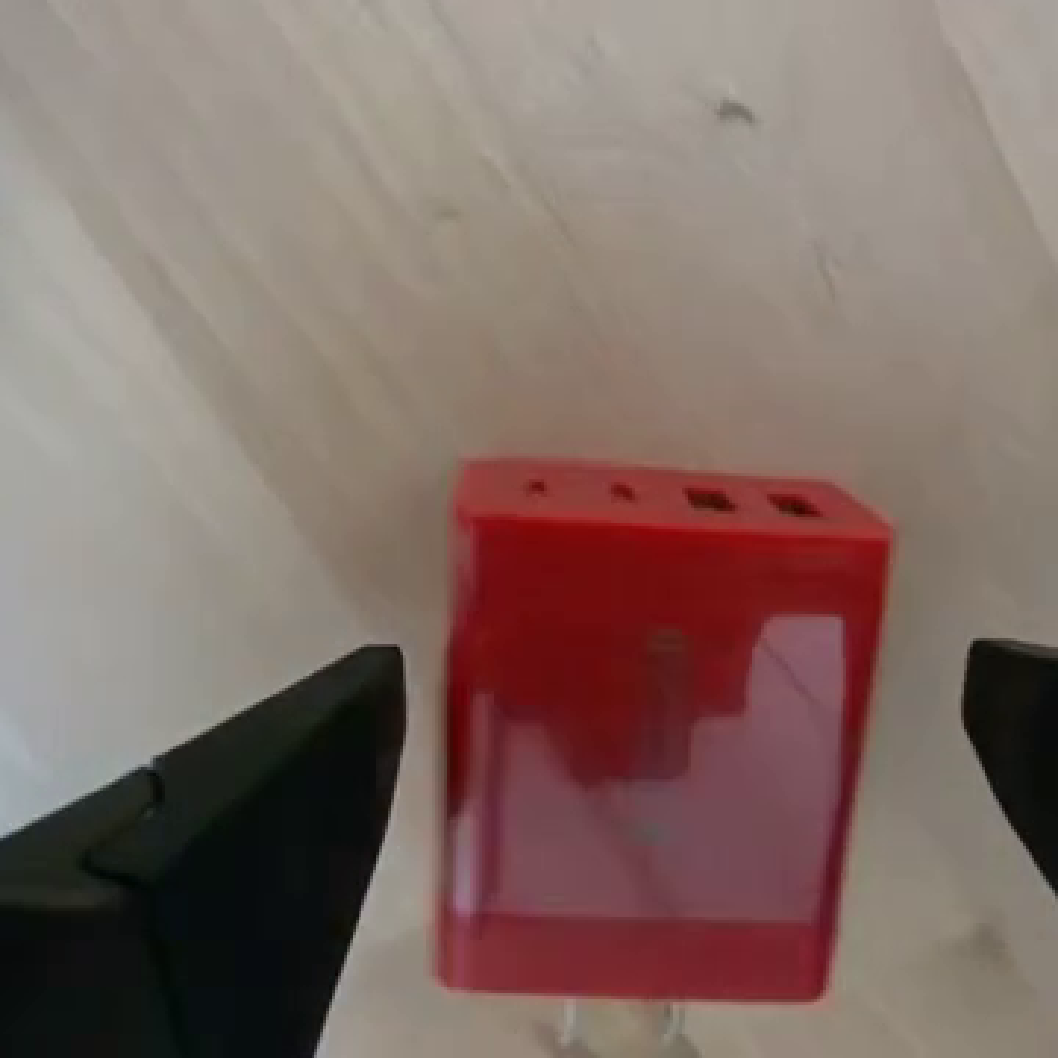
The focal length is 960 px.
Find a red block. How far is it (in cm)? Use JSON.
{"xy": [665, 592], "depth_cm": 9.1}
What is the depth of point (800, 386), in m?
0.116
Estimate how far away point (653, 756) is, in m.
0.095
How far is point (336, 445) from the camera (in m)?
0.116
